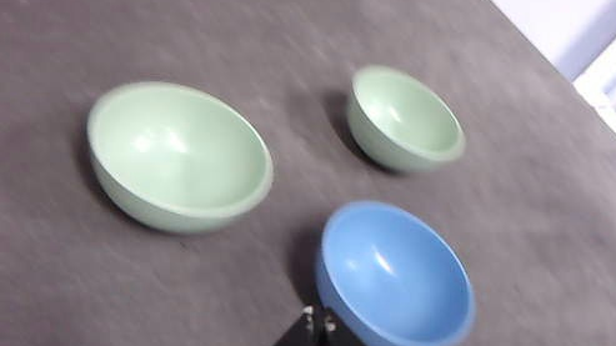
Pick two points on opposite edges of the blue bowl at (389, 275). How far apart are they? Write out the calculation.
Physical span ≈ 13.6 cm
Edges: (329, 220), (458, 342)
Apparent span = sqrt((458 - 329)^2 + (342 - 220)^2) = 178 px
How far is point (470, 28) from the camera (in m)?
1.02
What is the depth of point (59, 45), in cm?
52.1
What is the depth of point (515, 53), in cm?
103.9
